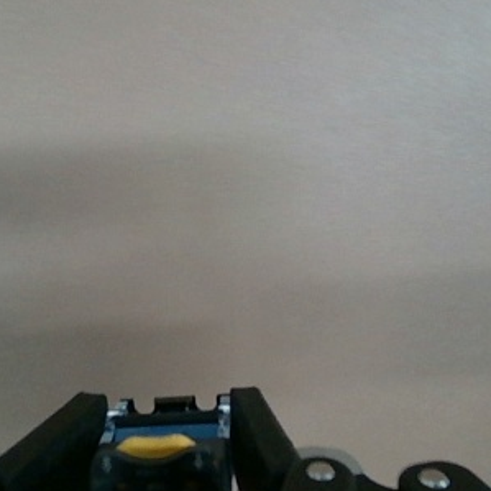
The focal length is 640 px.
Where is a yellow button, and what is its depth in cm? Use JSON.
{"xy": [168, 445], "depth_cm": 12.1}
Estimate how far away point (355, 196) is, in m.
0.264
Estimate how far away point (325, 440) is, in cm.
27.4
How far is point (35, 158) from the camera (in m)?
0.262
